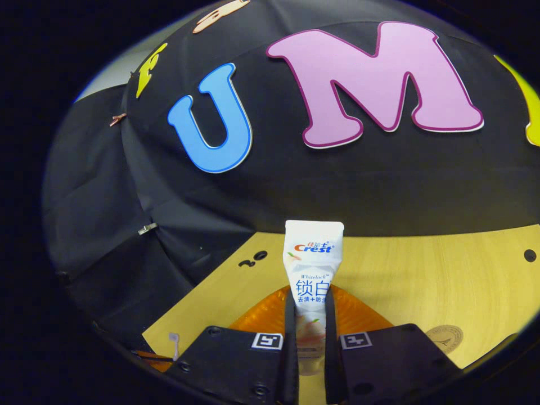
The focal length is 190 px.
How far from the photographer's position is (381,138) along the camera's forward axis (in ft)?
0.886

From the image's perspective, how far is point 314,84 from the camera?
0.260 metres

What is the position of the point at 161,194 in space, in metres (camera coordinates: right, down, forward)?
(-0.506, -0.042, 0.718)

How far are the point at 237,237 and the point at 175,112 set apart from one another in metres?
0.622

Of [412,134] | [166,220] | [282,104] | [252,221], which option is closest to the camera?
[412,134]

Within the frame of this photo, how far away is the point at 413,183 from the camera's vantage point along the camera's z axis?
288mm

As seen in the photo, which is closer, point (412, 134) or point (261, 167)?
point (412, 134)

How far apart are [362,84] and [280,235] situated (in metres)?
0.617

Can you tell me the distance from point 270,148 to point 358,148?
0.202 metres

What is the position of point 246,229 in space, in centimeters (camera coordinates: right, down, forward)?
(-10.5, 13.1, 76.5)

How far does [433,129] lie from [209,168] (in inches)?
23.45

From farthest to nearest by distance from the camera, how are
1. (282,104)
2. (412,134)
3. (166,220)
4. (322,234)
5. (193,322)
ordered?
(166,220)
(193,322)
(282,104)
(412,134)
(322,234)

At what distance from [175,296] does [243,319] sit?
3.065ft

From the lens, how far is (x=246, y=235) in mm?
779

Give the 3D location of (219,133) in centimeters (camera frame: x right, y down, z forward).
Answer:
(-14.3, -20.8, 44.3)

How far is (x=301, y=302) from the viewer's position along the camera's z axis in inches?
4.39

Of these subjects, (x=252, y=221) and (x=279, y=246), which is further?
(x=252, y=221)

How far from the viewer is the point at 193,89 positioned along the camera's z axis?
37.0 cm

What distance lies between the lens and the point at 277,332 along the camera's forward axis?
73mm

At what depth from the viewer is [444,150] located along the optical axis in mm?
204

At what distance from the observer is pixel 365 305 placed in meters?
0.088

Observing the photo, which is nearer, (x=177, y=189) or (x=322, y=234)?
(x=322, y=234)

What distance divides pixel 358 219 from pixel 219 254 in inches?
26.48
